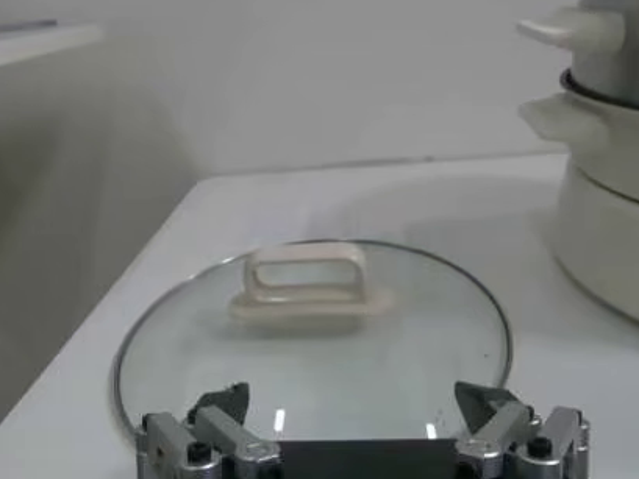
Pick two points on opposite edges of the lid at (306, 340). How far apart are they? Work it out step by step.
Physical size ≈ 28.8 cm
Opposite edges: (125, 340), (510, 340)
Size in the image = 510 − 125 = 385 px
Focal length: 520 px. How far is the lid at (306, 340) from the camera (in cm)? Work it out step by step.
Depth = focal length × physical size ÷ size in the image = 520 × 28.8 ÷ 385 = 38.9 cm
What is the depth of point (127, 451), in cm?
30.5
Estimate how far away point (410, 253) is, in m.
0.47
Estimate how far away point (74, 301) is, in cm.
84.4
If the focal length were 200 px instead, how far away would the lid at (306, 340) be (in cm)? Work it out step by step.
Depth = focal length × physical size ÷ size in the image = 200 × 28.8 ÷ 385 = 15.0 cm
